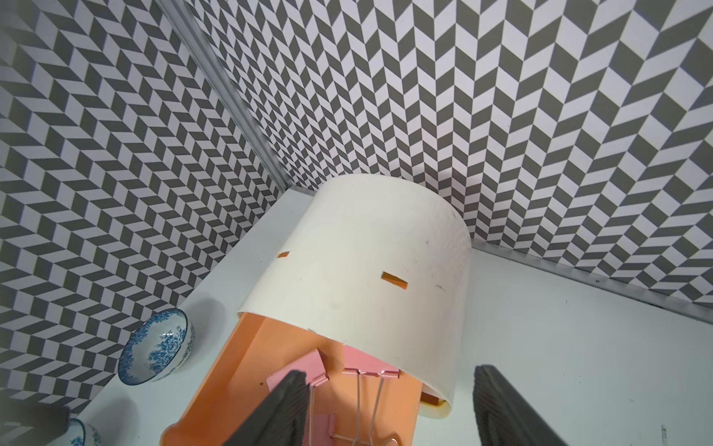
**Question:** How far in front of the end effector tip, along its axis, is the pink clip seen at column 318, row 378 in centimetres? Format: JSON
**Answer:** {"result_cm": 8.0}

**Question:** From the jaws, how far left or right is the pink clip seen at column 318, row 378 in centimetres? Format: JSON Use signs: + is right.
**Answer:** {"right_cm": -5.1}

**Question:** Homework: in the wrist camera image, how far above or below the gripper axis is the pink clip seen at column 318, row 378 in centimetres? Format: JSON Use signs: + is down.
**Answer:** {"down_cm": 11.8}

